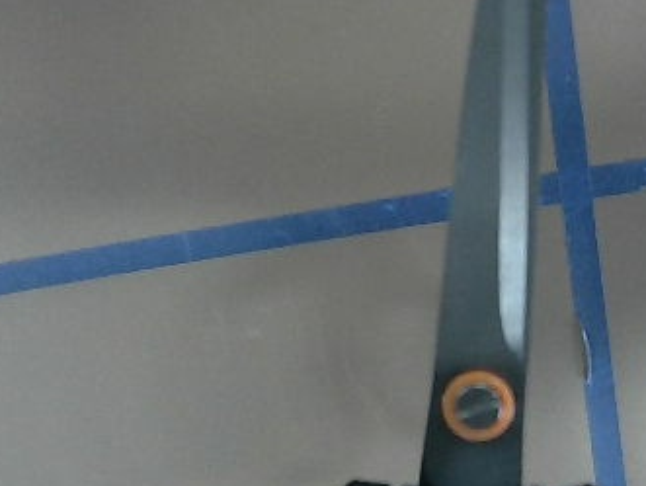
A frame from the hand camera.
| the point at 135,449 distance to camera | 28.8 centimeters |
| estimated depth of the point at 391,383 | 28.1 centimeters |
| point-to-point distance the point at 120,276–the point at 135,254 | 0.8 centimeters |
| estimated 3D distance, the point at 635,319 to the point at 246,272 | 12.2 centimeters |
